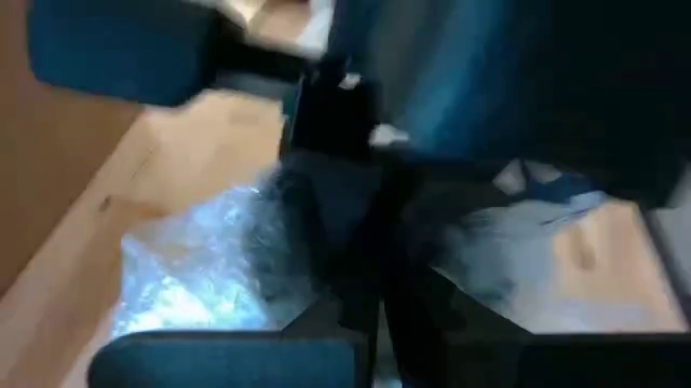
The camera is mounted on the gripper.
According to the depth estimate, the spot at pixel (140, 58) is 7.9 centimetres from the camera.
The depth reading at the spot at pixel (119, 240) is 23.2 centimetres.
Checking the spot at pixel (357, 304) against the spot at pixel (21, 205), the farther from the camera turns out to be the spot at pixel (21, 205).
